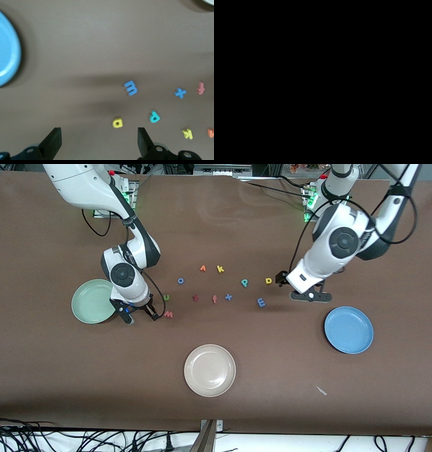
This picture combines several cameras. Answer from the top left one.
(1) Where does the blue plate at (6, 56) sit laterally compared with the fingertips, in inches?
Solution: 8.8 left
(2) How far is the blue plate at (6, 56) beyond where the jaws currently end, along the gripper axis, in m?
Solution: 0.141
